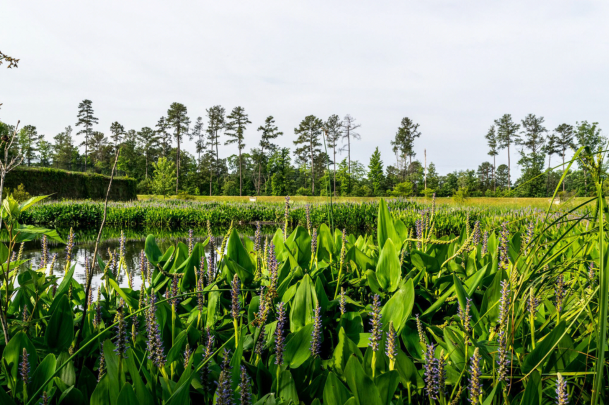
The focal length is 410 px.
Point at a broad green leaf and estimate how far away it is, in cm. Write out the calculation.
Location: (303, 304)
Edges: (295, 331), (309, 276)
Size in pixels = √((309 - 295)² + (331 - 276)²) = 57 px
True size ≈ 16.0 cm
Depth = focal length · true size / size in pixels = 410 · 16.0 / 57 = 115.1 cm
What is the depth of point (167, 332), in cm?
116.0
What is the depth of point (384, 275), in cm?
125.3
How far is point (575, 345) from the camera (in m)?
1.110
